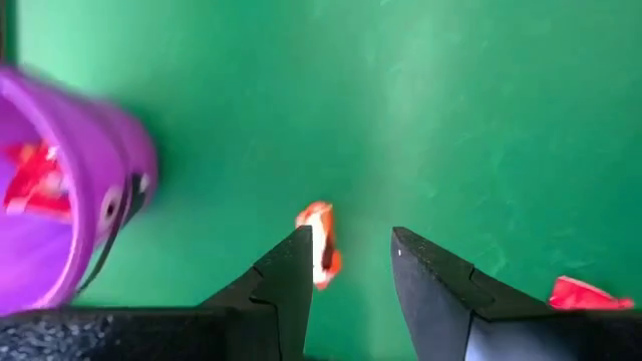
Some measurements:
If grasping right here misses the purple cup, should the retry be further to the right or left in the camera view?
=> Left
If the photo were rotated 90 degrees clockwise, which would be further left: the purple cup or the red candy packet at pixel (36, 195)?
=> The red candy packet
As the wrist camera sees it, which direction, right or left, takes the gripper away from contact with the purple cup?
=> Right
